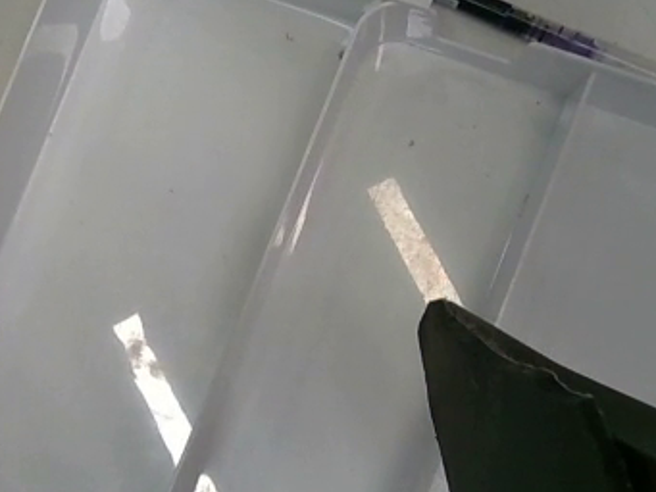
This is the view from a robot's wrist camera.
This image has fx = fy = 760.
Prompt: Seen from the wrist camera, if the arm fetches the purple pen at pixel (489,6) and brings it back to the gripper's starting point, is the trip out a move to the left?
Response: No.

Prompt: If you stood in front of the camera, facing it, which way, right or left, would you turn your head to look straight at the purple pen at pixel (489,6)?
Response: Left.

